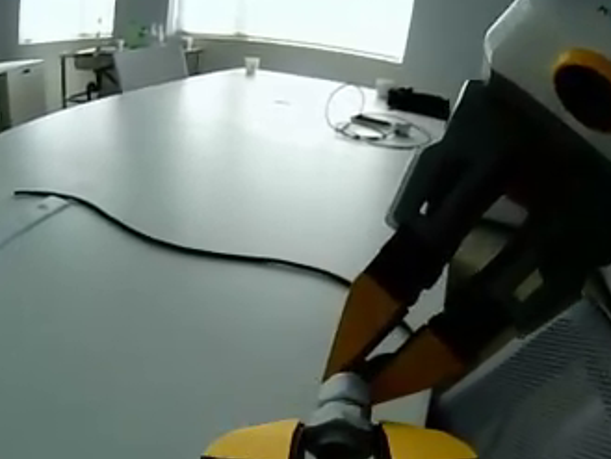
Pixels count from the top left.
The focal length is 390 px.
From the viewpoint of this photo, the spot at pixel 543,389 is 223 mm away.
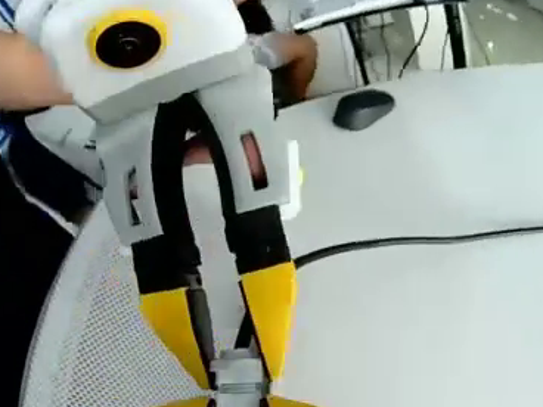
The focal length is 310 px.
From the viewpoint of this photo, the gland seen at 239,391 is 105 mm away.
